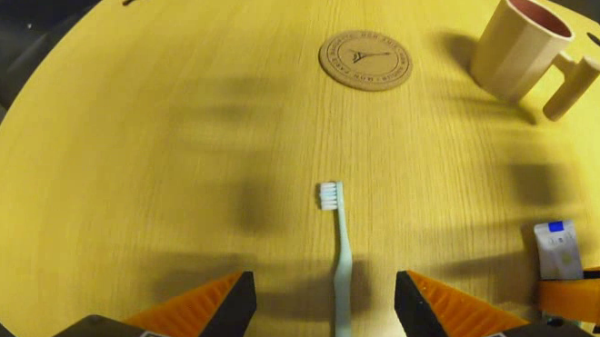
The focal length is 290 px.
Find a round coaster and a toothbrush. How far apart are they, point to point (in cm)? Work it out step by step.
Round coaster: at (363, 58), depth ≈ 26.8 cm
Toothbrush: at (331, 194), depth ≈ 20.0 cm
Difference across the image ≈ 13.9 cm
Depth difference = 26.8 - 20.0 = 6.8 cm
Distance = √(difference across the image² + depth difference²) = √(13.9² + 6.8²) = 15.5 cm
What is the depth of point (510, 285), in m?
0.171
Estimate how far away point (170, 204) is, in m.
0.194
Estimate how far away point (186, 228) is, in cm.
18.6
